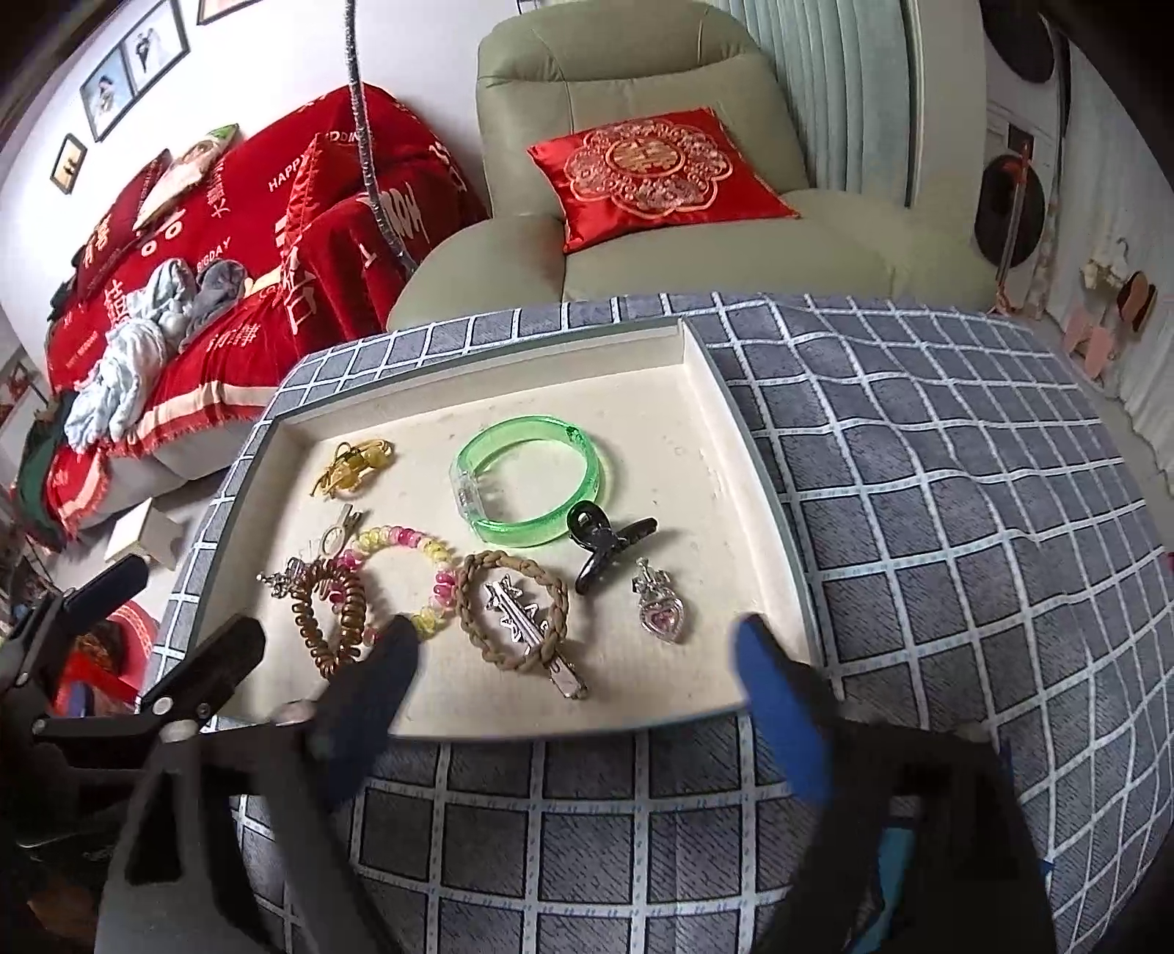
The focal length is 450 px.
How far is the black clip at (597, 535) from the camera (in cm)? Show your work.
Actual size: about 2.7 cm
Edges: (572, 507), (616, 556)
Size in pixels = sqrt((616 - 572)^2 + (556 - 507)^2) = 66 px
Depth = focal length * actual size / size in pixels = 450 * 2.7 / 66 = 18.4 cm
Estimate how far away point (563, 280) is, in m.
0.58
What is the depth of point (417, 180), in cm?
89.0
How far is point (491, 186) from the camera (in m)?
0.87
